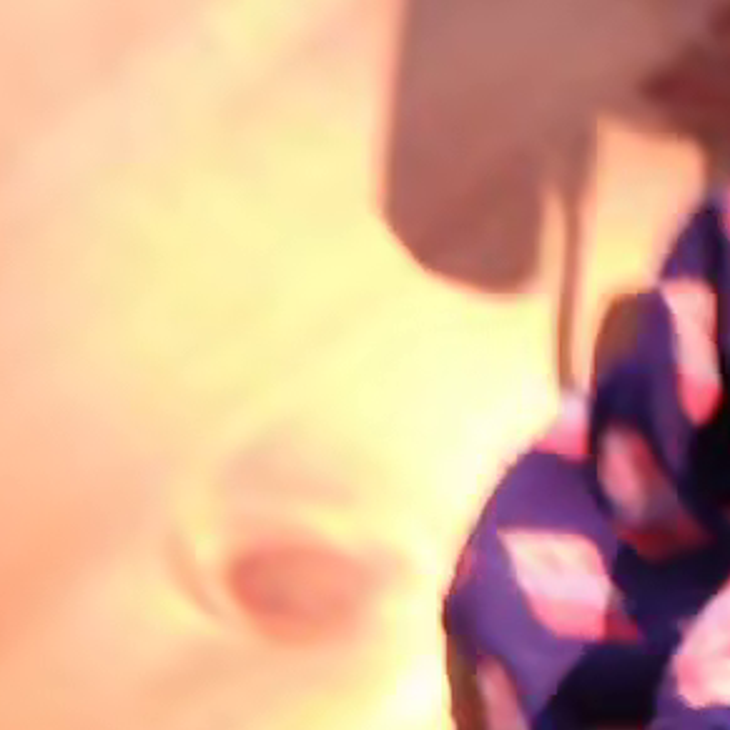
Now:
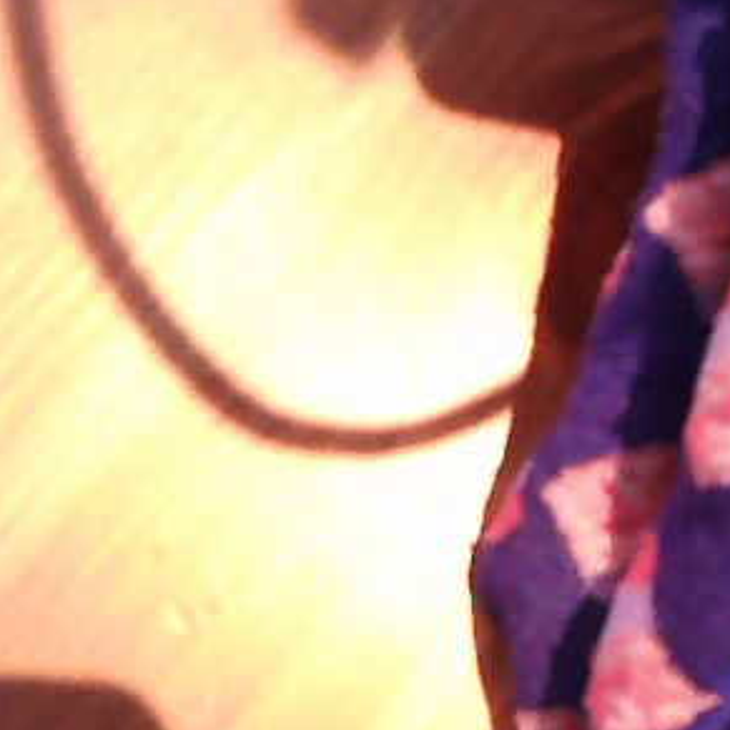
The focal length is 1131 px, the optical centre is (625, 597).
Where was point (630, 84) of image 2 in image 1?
out of view
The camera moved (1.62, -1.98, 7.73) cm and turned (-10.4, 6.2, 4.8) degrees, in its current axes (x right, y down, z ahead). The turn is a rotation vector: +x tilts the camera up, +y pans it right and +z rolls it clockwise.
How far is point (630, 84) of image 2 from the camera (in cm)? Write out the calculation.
In image 1: out of view, so can't triangulate
Depth by eye: about 13.3 cm
